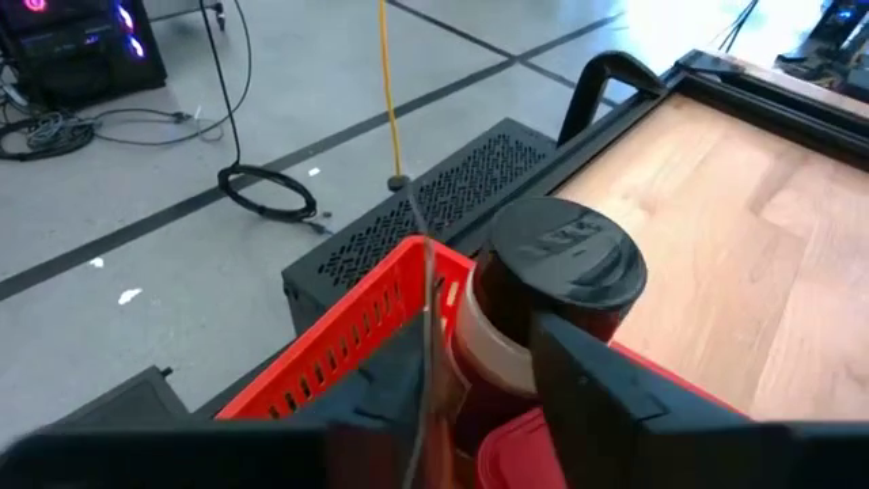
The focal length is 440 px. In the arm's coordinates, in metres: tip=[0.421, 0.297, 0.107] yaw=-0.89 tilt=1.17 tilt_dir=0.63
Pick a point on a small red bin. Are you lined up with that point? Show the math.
Small red bin: at (356, 337)
Where the gripper would land if it went straight down: (478, 325)
Offset right in the image ≈ -0.036 m
Offset up in the image ≈ 0.034 m, ignoring height (the point only appears below the landing spot because of the viewpoint)
Image right, in the arm's axes = (cos(yaw), sin(yaw)) = (cos(-0.89), sin(-0.89)) = (0.629, -0.777)
Image up, in the arm's axes = (-sin(yaw), cos(yaw)) = (0.777, 0.629)
Move = offset right * image right + offset up * image up = -0.036 * (0.629, -0.777) + 0.034 * (0.777, 0.629) = (0.004, 0.049) m
Target = tip + move = (0.421, 0.297) + (0.004, 0.049) = (0.425, 0.346) m
Length of the move = sqrt(0.004^2 + 0.049^2) = 0.049 m
Lined up (within 0.02 m)? 0.049 >= 0.02, so no
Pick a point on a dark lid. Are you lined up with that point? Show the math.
Dark lid: at (564, 265)
Where the gripper would land if it went straight down: (478, 325)
Offset right in the image ≈ 0.019 m
Offset up in the image ≈ 0.009 m
Image right, in the arm's axes = (cos(yaw), sin(yaw)) = (cos(-0.89), sin(-0.89)) = (0.629, -0.777)
Image up, in the arm's axes = (-sin(yaw), cos(yaw)) = (0.777, 0.629)
Move = offset right * image right + offset up * image up = 0.019 * (0.629, -0.777) + 0.009 * (0.777, 0.629) = (0.019, -0.009) m
Target = tip + move = (0.421, 0.297) + (0.019, -0.009) = (0.440, 0.288) m
Length of the move = sqrt(0.019^2 + (-0.009)^2) = 0.021 m
Lined up (within 0.02 m)? 0.021 >= 0.02, so no
